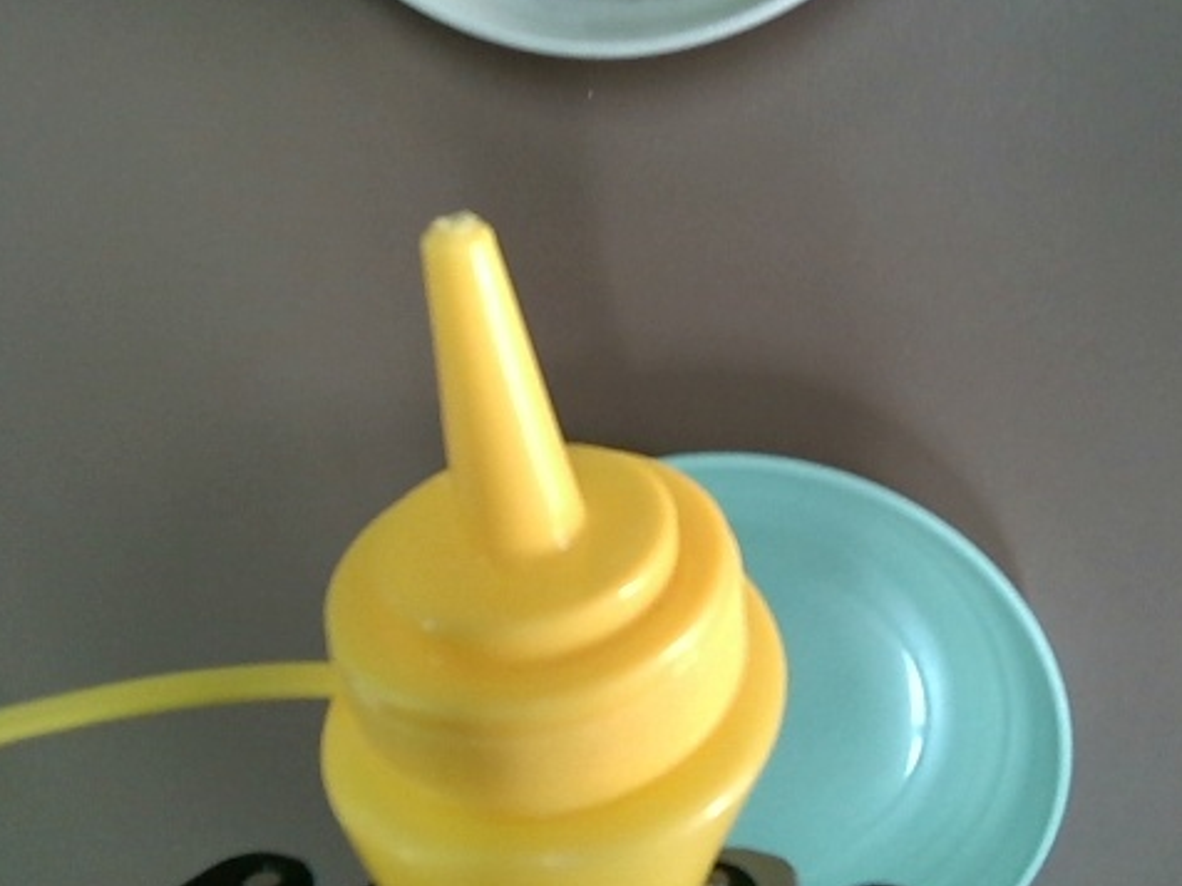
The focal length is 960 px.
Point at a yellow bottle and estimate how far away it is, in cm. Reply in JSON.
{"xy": [552, 730], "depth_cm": 7.8}
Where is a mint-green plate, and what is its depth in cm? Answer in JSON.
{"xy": [922, 768], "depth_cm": 31.0}
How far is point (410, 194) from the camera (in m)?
0.276
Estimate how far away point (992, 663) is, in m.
0.288
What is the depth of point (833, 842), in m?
0.325
